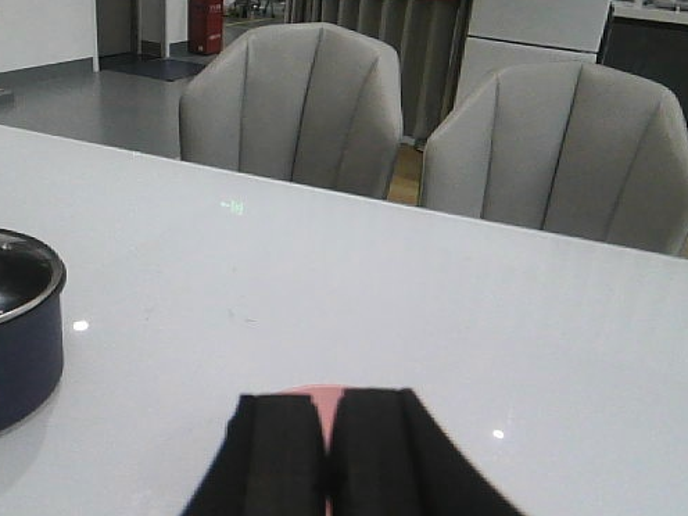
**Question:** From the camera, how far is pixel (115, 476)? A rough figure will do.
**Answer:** Roughly 0.43 meters.

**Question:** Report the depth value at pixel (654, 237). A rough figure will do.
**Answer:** Depth: 1.20 meters.

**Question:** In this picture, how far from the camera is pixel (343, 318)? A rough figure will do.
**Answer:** The depth is 0.65 meters.

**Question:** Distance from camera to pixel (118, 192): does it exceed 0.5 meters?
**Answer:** Yep.

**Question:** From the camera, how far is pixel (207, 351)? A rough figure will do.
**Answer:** It's about 0.57 meters away.

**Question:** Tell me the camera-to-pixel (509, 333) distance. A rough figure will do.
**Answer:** 0.66 meters or so.

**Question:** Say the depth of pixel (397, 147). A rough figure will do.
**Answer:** Around 1.32 meters.

